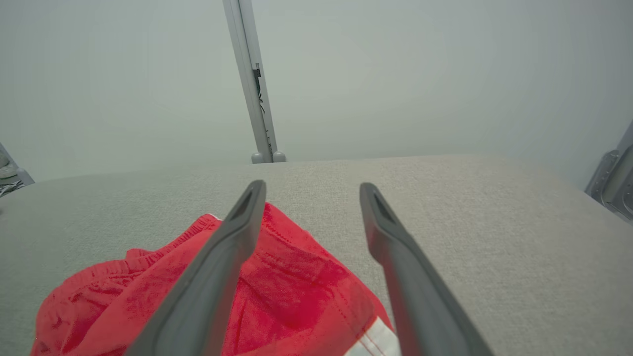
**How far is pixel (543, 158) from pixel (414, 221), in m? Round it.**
0.69

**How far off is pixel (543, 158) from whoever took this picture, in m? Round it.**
0.68

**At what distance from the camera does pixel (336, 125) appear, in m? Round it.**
0.70

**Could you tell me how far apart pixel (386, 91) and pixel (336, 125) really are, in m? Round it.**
0.16

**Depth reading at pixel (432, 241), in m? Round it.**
0.25

